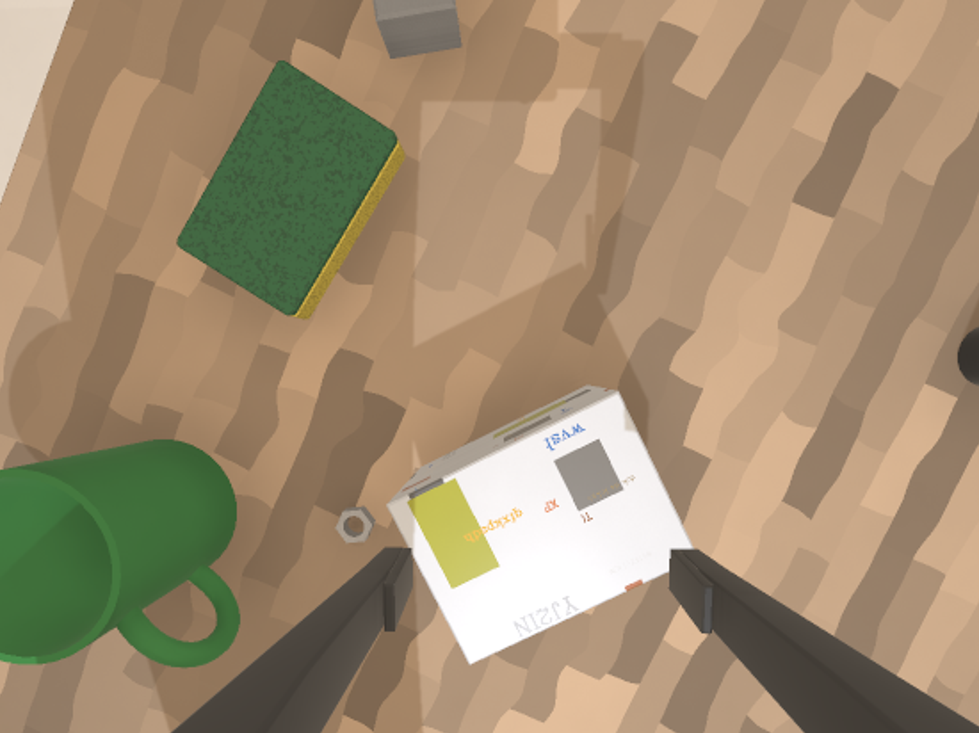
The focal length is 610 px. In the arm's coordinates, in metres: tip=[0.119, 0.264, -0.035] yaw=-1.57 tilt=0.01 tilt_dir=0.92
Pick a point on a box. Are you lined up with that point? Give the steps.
Box: pixel (538, 520)
Going straight down, the gripper lands at: (532, 517)
Gap right in the image ≈ 0.002 m
Gap up in the image ≈ -0.001 m
Image right, in the arm's axes = (cos(yaw), sin(yaw)) = (cos(-1.57), sin(-1.57)) = (0.001, -1.000)
Image up, in the arm's axes = (-sin(yaw), cos(yaw)) = (1.000, 0.001)
Move = gap right · image right + gap up · image up = 0.002 · (0.001, -1.000) + (-0.001) · (1.000, 0.001) = (-0.001, -0.002) m
Target = tip + move = (0.119, 0.264) + (-0.001, -0.002) = (0.118, 0.262) m
Distance to move = √((-0.001)² + (-0.002)²) = 0.002 m
Lined up (within 0.02 m)? 0.002 < 0.02, so yes
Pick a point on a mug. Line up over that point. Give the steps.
Mug: pixel (56, 561)
Going straight down, the gripper lands at: (532, 517)
Gap right in the image ≈ -0.214 m
Gap up in the image ≈ -0.034 m
Image right, in the arm's axes = (cos(yaw), sin(yaw)) = (cos(-1.57), sin(-1.57)) = (0.001, -1.000)
Image up, in the arm's axes = (-sin(yaw), cos(yaw)) = (1.000, 0.001)
Move = gap right · image right + gap up · image up = -0.214 · (0.001, -1.000) + (-0.034) · (1.000, 0.001) = (-0.034, 0.214) m
Target = tip + move = (0.119, 0.264) + (-0.034, 0.214) = (0.085, 0.478) m
Distance to move = √((-0.034)² + 0.214²) = 0.217 m
Lined up to begin with (within 0.02 m)? 0.217 ≥ 0.02, so no
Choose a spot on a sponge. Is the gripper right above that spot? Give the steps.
Sponge: pixel (292, 193)
Going straight down, the gripper lands at: (532, 517)
Gap right in the image ≈ -0.106 m
Gap up in the image ≈ 0.131 m
Image right, in the arm's axes = (cos(yaw), sin(yaw)) = (cos(-1.57), sin(-1.57)) = (0.001, -1.000)
Image up, in the arm's axes = (-sin(yaw), cos(yaw)) = (1.000, 0.001)
Move = gap right · image right + gap up · image up = -0.106 · (0.001, -1.000) + 0.131 · (1.000, 0.001) = (0.131, 0.106) m
Target = tip + move = (0.119, 0.264) + (0.131, 0.106) = (0.250, 0.370) m
Distance to move = √(0.131² + 0.106²) = 0.169 m
Lined up (within 0.02 m)? 0.169 ≥ 0.02, so no
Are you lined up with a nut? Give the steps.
Nut: pixel (347, 531)
Going straight down, the gripper lands at: (532, 517)
Gap right in the image ≈ -0.090 m
Gap up in the image ≈ -0.028 m
Image right, in the arm's axes = (cos(yaw), sin(yaw)) = (cos(-1.57), sin(-1.57)) = (0.001, -1.000)
Image up, in the arm's axes = (-sin(yaw), cos(yaw)) = (1.000, 0.001)
Move = gap right · image right + gap up · image up = -0.090 · (0.001, -1.000) + (-0.028) · (1.000, 0.001) = (-0.028, 0.090) m
Target = tip + move = (0.119, 0.264) + (-0.028, 0.090) = (0.091, 0.354) m
Distance to move = √((-0.028)² + 0.090²) = 0.094 m
Lined up (within 0.02 m)? 0.094 ≥ 0.02, so no
